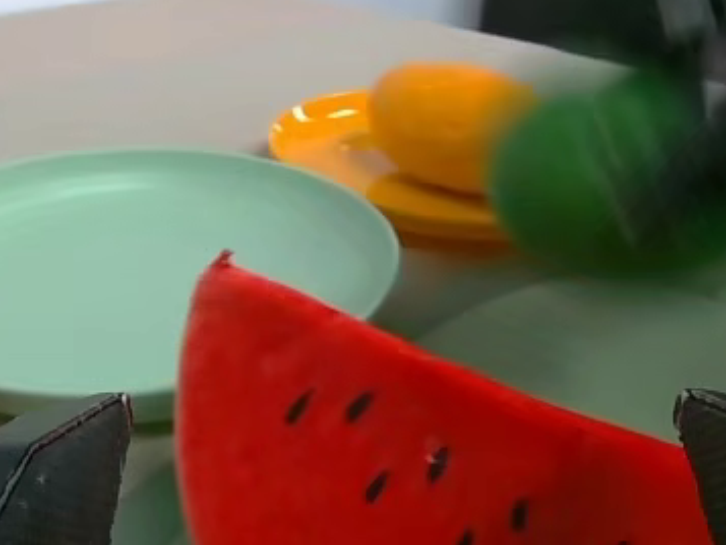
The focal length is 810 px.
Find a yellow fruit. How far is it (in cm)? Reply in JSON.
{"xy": [440, 116], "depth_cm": 36.0}
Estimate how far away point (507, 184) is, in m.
0.230
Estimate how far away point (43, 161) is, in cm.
36.5
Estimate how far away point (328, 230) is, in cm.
33.2
